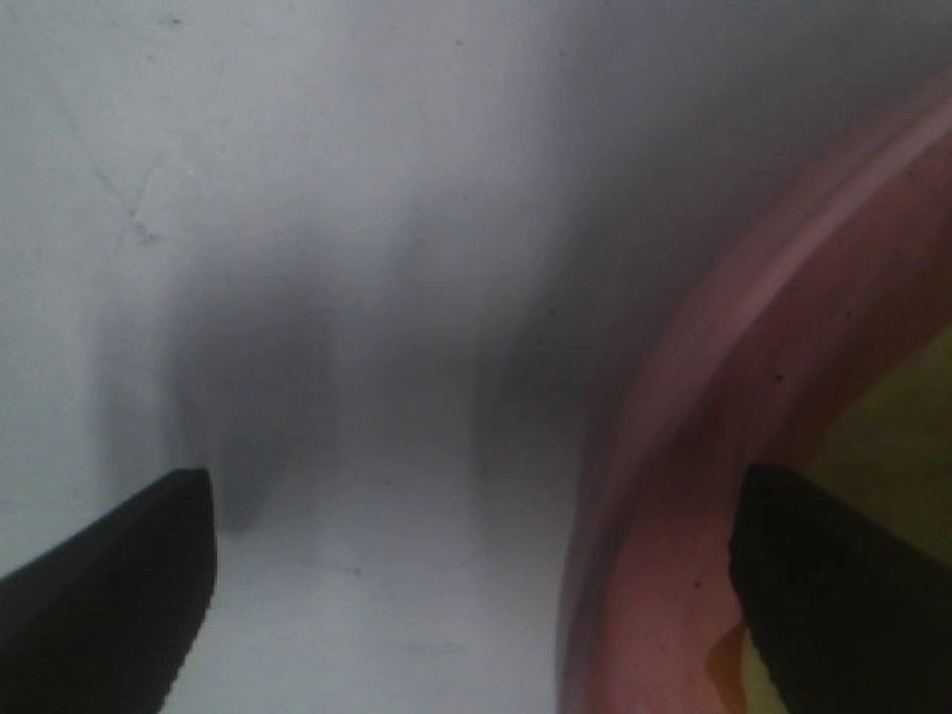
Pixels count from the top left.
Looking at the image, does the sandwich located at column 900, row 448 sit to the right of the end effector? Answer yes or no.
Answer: Yes.
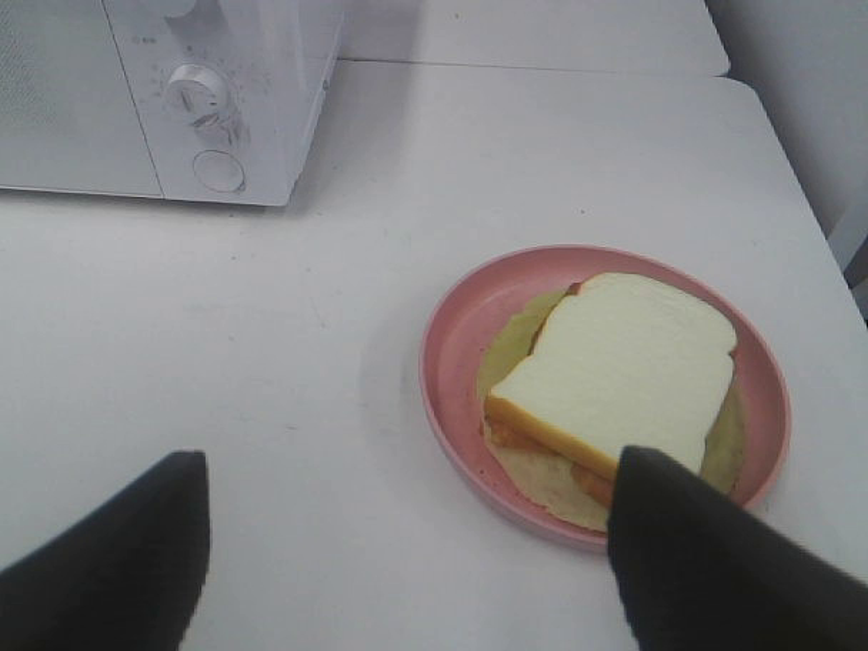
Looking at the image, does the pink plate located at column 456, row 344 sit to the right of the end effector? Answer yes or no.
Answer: Yes.
